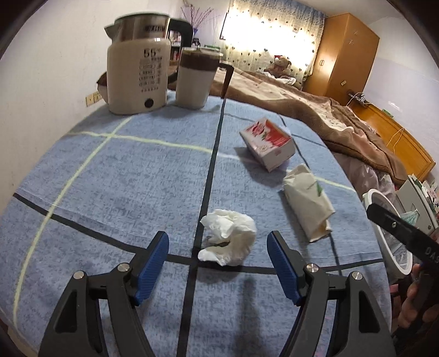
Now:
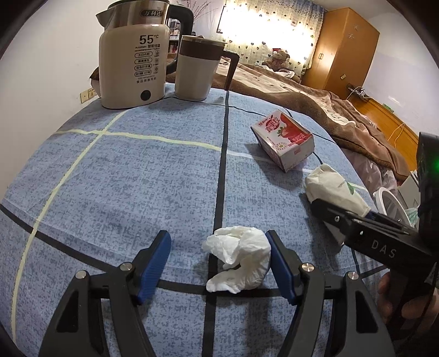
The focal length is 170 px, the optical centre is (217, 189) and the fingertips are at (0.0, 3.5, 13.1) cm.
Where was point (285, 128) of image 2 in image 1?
[268, 133]
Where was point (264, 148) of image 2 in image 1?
[250, 151]
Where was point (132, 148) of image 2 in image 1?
[137, 150]
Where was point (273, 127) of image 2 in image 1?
[259, 132]
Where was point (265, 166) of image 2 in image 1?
[250, 166]
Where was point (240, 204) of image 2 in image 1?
[224, 196]
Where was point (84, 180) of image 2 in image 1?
[95, 173]
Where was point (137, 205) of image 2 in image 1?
[139, 194]
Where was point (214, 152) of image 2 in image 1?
[206, 154]
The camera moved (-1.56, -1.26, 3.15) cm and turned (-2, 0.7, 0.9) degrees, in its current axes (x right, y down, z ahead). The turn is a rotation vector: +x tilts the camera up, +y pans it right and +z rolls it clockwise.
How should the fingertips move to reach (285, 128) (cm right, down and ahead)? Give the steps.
Match in image 1: (268, 133)
Lens distortion: too large to triangulate
Depth by eye ≈ 18.6 cm
Right of the camera ≈ 8.4 cm
Down from the camera ≈ -7.5 cm
From the fingertips = (right, down, depth) - fingertips = (8.4, -7.5, 18.6) - (0.0, 3.5, 13.1) = (8.4, -11.0, 5.5) cm
Between the fingers? no
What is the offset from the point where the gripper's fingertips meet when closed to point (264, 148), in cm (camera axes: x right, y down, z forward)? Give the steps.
Match in image 1: (250, 151)
Lens distortion: small
Corrected for the turn = (250, 151) rotated by (2, -0.7, -0.9) degrees = (247, 144)
Parallax in x = 247 - 264 = -17 px
Pixels from centre = 247 - 217 = 30 px
Depth = (focal length × move right - pixels from centre × move ahead) / parallax = (170 × (-1.56) - 30 × 3.15) / (-17) = (-265.2 - 94.5) / (-17) = -359.7 / (-17) = 21.2 cm
Right of the camera ≈ 6.2 cm
Down from the camera ≈ -5.3 cm
From the fingertips = (right, down, depth) - fingertips = (6.2, -5.3, 21.2) - (0.0, 3.5, 13.1) = (6.2, -8.8, 8.1) cm
Between the fingers? no
